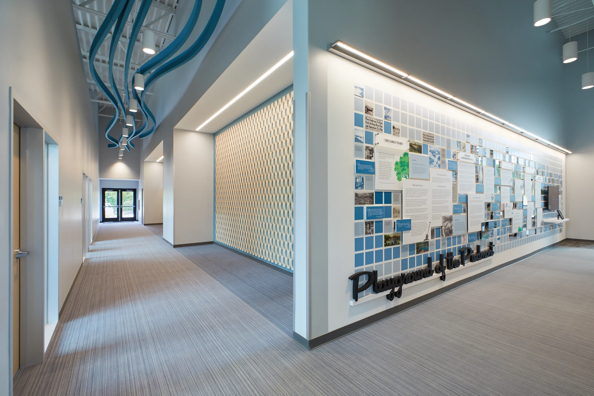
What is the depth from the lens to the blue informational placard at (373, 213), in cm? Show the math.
Edge pixels: (366, 212), (384, 212)
True span across the view ≈ 19.6 cm
Span in pixels = 384 - 366 = 18 px
Focal length ≈ 270 px
Distance from the camera = focal length · true span / span in pixels = 270 · 19.6 / 18 = 294.0 cm
